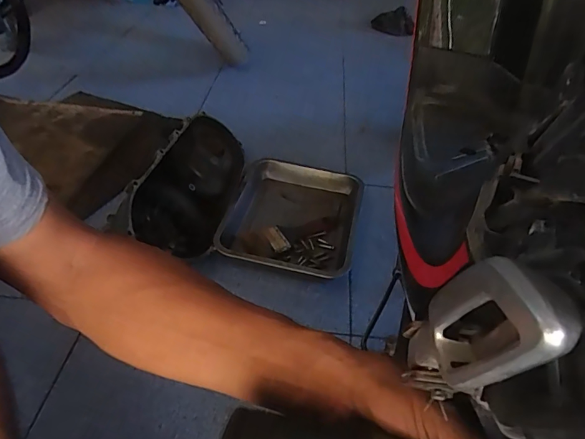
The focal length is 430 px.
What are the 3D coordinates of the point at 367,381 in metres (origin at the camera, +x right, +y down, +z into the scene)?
(0.046, 0.099, 0.261)

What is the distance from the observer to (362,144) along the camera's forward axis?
122.8cm

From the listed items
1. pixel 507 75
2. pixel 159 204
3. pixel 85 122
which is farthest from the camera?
pixel 85 122

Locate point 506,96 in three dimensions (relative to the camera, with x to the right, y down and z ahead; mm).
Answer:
(306, -175, 610)

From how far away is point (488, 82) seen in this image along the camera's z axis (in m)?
0.642

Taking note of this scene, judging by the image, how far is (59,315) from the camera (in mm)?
342

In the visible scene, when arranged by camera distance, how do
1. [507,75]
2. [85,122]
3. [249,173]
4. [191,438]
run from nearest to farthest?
[191,438]
[507,75]
[249,173]
[85,122]

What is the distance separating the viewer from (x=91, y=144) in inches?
40.64

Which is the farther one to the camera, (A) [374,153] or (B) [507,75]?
(A) [374,153]

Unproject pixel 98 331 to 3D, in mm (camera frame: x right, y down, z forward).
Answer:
(-149, 86, 328)

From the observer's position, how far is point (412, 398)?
24.7 cm

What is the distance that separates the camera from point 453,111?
25.15 inches

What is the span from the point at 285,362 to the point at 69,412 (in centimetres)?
41.5

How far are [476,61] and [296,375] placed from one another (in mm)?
593

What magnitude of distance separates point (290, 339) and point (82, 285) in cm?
16.6

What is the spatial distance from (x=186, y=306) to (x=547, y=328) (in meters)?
0.257

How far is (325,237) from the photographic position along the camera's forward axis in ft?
2.854

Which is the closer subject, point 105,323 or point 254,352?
point 254,352

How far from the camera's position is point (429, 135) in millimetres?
574

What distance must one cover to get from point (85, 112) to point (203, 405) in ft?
2.990

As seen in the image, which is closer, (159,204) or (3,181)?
(3,181)

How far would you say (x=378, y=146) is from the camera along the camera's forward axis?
3.892 ft

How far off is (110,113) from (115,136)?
15.4 cm
